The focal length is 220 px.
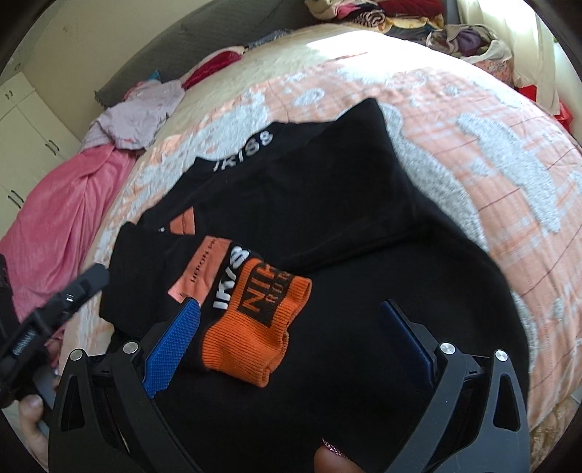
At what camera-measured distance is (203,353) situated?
0.13 meters

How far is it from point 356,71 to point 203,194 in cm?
37.8

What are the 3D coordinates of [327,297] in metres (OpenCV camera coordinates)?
(0.026, 0.040, 0.147)

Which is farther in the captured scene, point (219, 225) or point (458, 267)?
point (219, 225)

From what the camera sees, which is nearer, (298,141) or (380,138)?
(380,138)

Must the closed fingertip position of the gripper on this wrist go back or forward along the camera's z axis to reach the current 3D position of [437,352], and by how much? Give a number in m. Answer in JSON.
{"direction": "back", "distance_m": 0.066}

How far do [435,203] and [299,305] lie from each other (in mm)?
134

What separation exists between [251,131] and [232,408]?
0.37 m

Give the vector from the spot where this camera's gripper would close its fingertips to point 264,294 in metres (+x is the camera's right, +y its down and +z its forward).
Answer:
(-0.018, 0.001, 0.017)

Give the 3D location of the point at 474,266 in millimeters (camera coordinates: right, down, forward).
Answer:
(121, 18, 108)

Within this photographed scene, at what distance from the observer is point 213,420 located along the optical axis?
0.11 m

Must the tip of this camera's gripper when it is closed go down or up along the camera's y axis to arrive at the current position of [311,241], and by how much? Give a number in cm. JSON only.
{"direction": "up", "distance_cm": 3.5}

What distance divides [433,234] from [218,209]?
0.695 ft

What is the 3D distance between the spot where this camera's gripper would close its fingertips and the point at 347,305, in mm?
38

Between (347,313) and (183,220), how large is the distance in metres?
0.22

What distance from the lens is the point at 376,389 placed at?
0.10 meters

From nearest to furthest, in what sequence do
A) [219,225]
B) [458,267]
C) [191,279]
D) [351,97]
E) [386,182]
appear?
1. [458,267]
2. [386,182]
3. [191,279]
4. [219,225]
5. [351,97]

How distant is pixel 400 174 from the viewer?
15.9 centimetres

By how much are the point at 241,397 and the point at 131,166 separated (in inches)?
32.52

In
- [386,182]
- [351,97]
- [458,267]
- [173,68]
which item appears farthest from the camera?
[173,68]

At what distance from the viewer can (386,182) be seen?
0.16 meters

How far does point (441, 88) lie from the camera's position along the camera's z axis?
9.04 inches

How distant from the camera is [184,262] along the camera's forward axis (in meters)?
0.20

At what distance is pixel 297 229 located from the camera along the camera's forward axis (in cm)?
18.6

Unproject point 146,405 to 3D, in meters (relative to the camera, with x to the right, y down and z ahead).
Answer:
(-0.040, 0.046, 0.039)

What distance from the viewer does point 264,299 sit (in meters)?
0.14

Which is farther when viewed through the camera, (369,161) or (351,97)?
(351,97)
